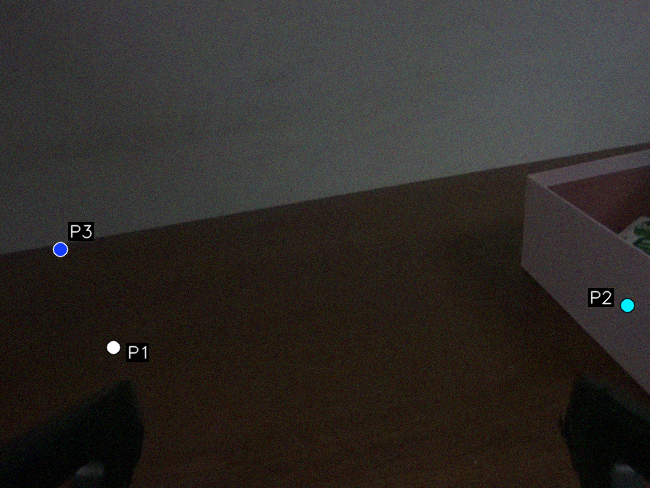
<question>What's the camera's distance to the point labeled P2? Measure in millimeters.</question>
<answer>about 273 millimetres</answer>
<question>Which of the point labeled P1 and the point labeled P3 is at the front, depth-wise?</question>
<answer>the point labeled P1</answer>
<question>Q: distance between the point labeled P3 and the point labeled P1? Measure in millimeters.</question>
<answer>about 292 millimetres</answer>
